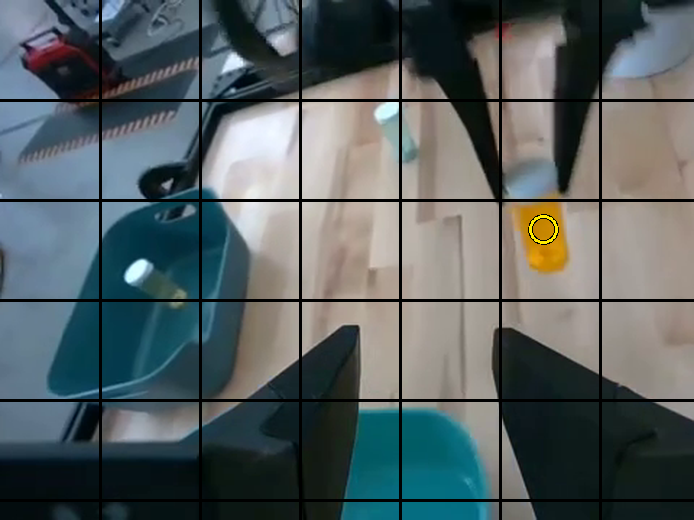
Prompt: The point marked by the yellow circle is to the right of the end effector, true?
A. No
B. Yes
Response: B.

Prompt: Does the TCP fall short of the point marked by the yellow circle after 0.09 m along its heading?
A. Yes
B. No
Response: A.

